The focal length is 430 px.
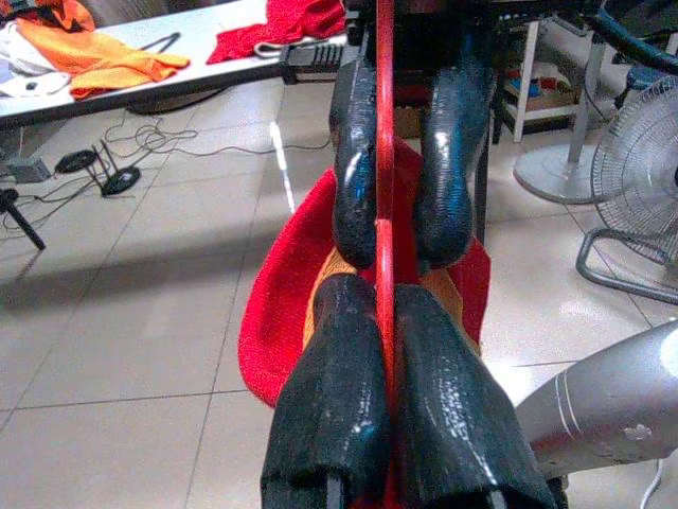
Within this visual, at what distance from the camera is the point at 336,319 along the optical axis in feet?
0.241

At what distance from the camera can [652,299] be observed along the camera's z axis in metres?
1.085

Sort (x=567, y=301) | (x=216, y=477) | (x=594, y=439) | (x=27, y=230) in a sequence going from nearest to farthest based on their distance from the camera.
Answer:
1. (x=594, y=439)
2. (x=216, y=477)
3. (x=567, y=301)
4. (x=27, y=230)

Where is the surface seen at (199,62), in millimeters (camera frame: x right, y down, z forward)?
(-262, -361, 795)

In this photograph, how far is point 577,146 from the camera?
143.7cm

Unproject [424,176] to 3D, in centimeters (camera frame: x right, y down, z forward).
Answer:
(2.2, -2.1, 11.3)

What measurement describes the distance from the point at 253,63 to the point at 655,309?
3.605ft

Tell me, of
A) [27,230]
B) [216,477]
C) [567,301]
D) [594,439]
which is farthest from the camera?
[27,230]

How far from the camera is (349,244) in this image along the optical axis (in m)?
0.103

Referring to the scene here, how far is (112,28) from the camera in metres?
1.082

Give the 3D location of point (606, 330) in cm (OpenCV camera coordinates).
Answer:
(65.3, 18.3, 104.0)

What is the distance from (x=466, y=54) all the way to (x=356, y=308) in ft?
0.310

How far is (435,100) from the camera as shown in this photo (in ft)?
0.404

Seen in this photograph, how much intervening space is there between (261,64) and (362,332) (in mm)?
761

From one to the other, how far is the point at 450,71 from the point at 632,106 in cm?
121.6

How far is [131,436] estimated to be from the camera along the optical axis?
38.36 inches

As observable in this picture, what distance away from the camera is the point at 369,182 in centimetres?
10.7

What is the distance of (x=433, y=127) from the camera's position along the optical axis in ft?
0.387

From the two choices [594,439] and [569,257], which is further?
[569,257]

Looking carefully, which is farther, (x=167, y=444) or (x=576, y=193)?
(x=576, y=193)

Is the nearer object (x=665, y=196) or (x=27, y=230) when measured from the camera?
(x=665, y=196)

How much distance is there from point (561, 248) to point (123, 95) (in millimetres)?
1172

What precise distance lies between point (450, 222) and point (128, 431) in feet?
3.606
